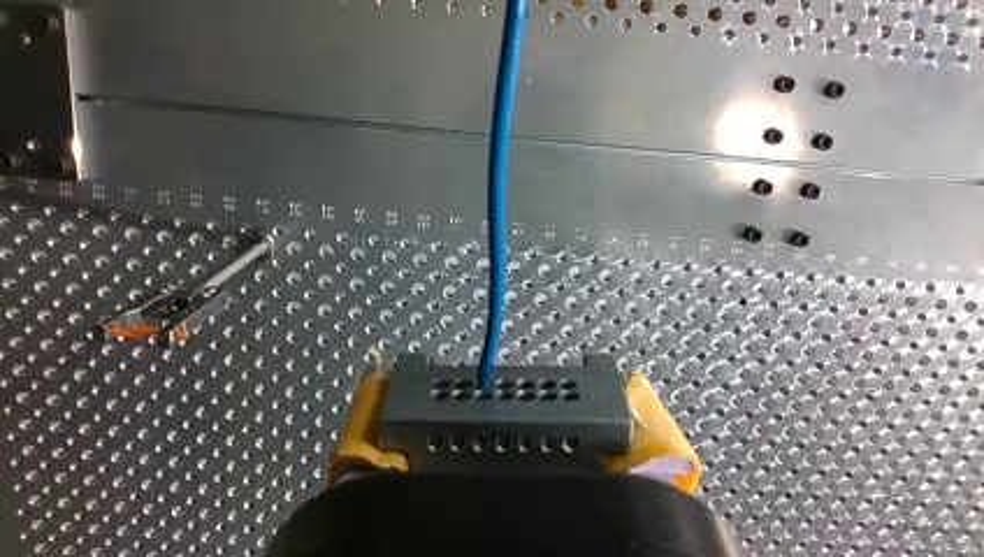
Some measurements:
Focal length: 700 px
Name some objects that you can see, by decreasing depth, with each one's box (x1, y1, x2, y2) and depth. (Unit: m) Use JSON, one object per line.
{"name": "black screw", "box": [0, 153, 23, 169], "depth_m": 0.417}
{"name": "black metal plate", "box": [0, 2, 77, 181], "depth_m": 0.415}
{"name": "black screw", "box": [37, 14, 60, 35], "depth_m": 0.398}
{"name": "silver metal tool", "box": [93, 234, 274, 348], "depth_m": 0.310}

